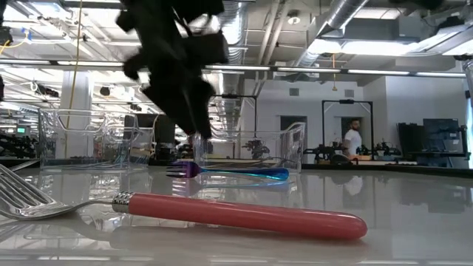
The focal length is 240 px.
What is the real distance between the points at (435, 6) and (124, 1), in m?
0.423
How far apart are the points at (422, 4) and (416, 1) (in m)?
0.008
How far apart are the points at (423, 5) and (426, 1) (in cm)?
0.5
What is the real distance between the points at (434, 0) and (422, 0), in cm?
1.3
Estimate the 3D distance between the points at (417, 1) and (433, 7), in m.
0.021
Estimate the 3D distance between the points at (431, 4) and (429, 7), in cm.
0.5
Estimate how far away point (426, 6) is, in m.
0.307
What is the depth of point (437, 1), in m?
0.293
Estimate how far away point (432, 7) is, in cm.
30.2
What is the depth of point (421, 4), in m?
0.310
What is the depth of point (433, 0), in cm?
30.3
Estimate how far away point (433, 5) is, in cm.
30.0
